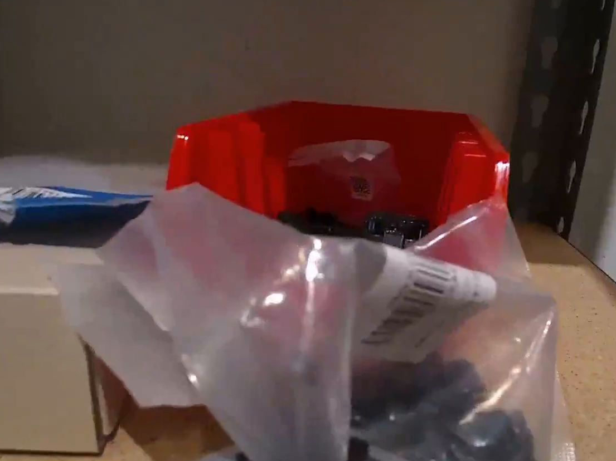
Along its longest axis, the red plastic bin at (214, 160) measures 103 millimetres.
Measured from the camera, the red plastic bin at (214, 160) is 187 millimetres away.
